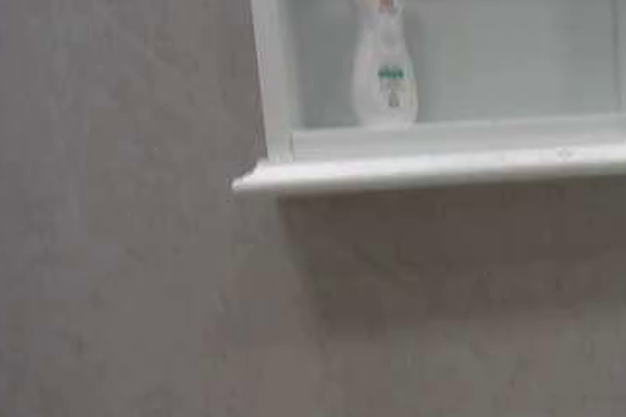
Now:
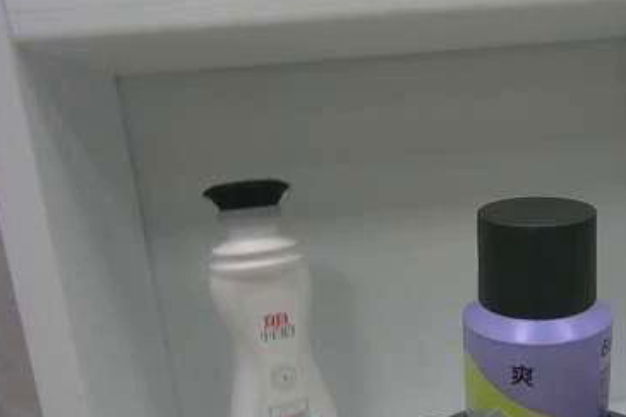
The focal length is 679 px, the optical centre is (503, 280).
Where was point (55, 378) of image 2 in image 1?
[265, 6]
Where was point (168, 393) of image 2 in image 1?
[303, 79]
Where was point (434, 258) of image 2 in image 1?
[478, 11]
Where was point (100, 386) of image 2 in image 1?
[284, 25]
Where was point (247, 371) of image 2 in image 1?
[367, 34]
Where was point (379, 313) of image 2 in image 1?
[440, 46]
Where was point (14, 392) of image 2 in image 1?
[202, 75]
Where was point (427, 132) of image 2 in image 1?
out of view
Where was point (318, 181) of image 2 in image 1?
out of view
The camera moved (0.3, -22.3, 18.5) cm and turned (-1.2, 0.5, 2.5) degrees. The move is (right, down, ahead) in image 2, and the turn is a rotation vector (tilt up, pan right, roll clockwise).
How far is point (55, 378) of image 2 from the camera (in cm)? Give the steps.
Same point in image 1: (265, 6)
Lens distortion: small
Corrected for the turn = (265, 6) rotated by (1.2, -0.5, -2.5) degrees = (244, -1)
Disparity in y = -1 - 378 = -379 px
Pixels from centre = -1 - 280 = -281 px
Depth = (focal length * move down - pixels from centre * move ahead) / disparity = (679 * (-22.3) - (-281) * 18.5) / (-379) = (-15141.7 - (-5198.5)) / (-379) = -9943.2 / (-379) = 26.2 cm
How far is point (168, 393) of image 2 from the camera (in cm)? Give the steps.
Same point in image 1: (303, 79)
Lens distortion: small
Corrected for the turn = (303, 79) rotated by (1.2, -0.5, -2.5) degrees = (286, 72)
Disparity in y = 72 - 393 = -321 px
Pixels from centre = 72 - 280 = -208 px
Depth = (focal length * move down - pixels from centre * move ahead) / disparity = (679 * (-22.3) - (-208) * 18.5) / (-321) = (-15141.7 - (-3848)) / (-321) = -11293.7 / (-321) = 35.2 cm
